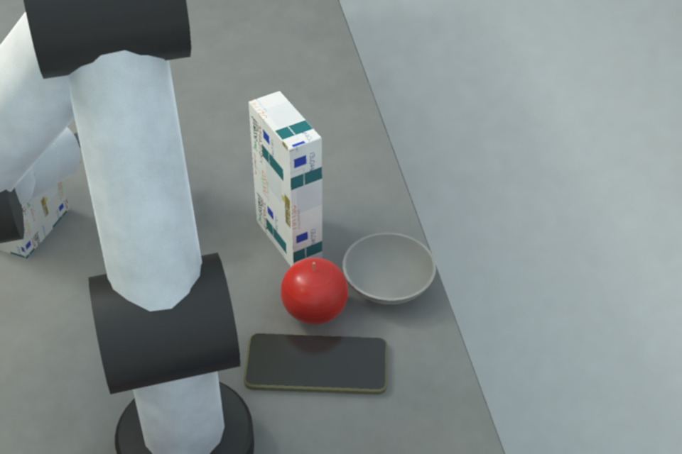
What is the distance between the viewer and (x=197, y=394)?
0.839 m

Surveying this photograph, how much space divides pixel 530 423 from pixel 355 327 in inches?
31.86

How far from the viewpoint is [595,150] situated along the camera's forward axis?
2303mm

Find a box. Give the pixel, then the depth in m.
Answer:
[287,177], 1.027 m

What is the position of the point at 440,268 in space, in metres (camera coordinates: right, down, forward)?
(0.202, 0.085, 2.029)

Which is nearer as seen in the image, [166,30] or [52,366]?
[166,30]

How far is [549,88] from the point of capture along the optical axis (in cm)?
247.2

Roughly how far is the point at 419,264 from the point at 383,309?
0.070m

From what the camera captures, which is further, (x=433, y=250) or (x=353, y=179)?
(x=433, y=250)

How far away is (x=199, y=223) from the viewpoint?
3.836ft

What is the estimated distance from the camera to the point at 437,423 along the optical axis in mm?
973

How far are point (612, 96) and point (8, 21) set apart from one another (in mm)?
1518

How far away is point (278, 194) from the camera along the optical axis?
1.069 metres

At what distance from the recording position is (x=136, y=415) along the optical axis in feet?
3.066

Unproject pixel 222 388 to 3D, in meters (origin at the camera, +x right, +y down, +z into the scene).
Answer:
(-0.114, 0.156, 0.958)

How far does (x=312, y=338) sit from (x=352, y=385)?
72 mm

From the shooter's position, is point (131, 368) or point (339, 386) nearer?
point (131, 368)

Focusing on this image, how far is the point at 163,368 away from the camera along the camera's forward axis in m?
0.781
